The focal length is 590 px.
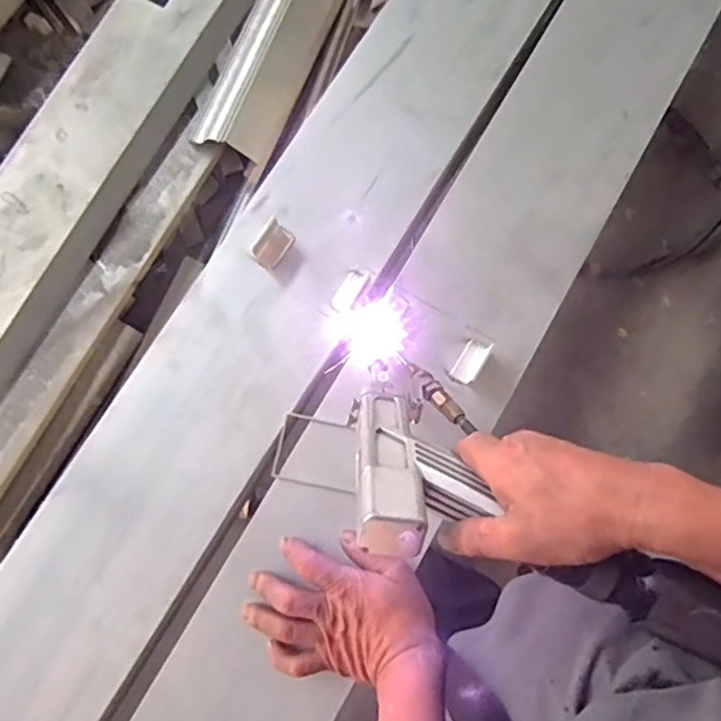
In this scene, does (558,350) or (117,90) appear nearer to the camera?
(117,90)

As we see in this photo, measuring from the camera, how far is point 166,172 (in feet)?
4.255

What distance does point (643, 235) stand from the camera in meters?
1.346

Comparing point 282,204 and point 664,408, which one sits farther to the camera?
point 664,408

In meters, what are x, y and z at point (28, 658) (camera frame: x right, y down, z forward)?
(-0.286, 0.256, 0.516)

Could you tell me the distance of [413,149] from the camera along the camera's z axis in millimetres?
588

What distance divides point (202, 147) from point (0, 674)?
108.9cm

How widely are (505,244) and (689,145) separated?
3.544 feet

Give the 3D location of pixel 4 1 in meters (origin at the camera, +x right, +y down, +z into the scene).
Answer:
(-0.840, -0.847, 1.373)

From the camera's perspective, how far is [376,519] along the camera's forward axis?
0.354 m

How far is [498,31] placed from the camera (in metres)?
0.632

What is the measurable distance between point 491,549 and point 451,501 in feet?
0.141

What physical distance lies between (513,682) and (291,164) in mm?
481

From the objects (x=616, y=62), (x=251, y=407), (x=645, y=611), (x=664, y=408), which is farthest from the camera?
(x=664, y=408)

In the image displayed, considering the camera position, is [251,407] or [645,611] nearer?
[645,611]

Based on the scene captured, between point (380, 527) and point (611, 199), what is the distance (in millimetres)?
425

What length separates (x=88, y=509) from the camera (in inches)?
21.12

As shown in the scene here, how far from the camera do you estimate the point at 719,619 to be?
333 millimetres

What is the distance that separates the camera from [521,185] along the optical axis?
0.599m

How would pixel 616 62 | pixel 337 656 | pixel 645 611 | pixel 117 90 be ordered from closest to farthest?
pixel 645 611, pixel 337 656, pixel 616 62, pixel 117 90

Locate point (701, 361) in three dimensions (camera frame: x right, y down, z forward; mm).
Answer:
(754, 1, 1308)

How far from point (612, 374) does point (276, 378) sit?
3.261ft

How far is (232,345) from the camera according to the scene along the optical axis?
1.825ft
